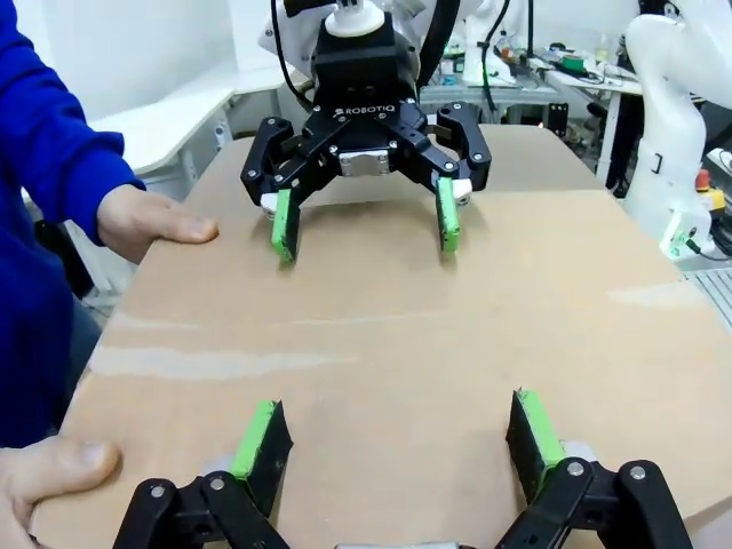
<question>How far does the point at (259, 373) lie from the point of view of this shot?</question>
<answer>Around 0.174 m.</answer>
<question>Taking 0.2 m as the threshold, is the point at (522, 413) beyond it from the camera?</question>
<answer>No.</answer>
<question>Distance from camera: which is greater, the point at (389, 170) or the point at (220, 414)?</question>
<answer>The point at (389, 170) is deeper.</answer>
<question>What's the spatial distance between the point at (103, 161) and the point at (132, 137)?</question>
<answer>Best guess: 0.707 m.</answer>
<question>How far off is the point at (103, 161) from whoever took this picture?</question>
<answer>Maybe 0.284 m.</answer>
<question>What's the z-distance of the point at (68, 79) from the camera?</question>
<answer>Somewhere near 1.181 m.</answer>
